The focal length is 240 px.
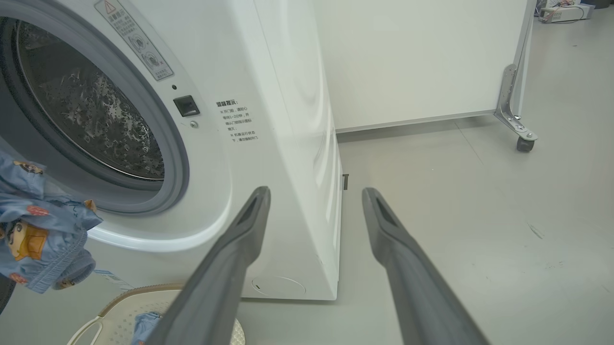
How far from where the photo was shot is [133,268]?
468 mm

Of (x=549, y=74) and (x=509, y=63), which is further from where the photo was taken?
(x=549, y=74)

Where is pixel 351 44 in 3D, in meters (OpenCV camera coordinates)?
(0.141, -0.371, 0.692)

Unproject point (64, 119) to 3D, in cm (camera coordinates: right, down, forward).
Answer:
(-42.9, -9.3, 41.3)

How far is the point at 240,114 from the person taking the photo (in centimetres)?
22.2

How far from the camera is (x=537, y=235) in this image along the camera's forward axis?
0.482 metres

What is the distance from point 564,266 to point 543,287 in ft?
0.227

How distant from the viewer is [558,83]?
36.34 inches

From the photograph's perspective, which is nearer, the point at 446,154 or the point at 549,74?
the point at 446,154

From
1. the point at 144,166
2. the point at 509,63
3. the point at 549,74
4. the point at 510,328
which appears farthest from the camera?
the point at 549,74

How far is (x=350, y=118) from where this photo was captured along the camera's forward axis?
0.835 metres

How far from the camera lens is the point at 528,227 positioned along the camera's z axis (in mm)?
502

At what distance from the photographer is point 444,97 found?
761mm

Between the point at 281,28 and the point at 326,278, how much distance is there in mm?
378

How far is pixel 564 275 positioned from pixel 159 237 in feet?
2.429

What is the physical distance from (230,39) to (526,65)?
0.932 m

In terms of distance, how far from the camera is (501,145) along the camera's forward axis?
0.721 m

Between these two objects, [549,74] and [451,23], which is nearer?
[451,23]

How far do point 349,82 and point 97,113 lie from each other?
671 millimetres

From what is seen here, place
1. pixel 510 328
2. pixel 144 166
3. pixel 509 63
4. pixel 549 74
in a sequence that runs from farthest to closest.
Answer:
pixel 549 74
pixel 509 63
pixel 144 166
pixel 510 328

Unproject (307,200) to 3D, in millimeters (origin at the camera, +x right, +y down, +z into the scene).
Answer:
(5, 40, 319)

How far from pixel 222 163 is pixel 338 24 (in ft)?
1.947

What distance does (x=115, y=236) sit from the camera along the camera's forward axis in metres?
0.417
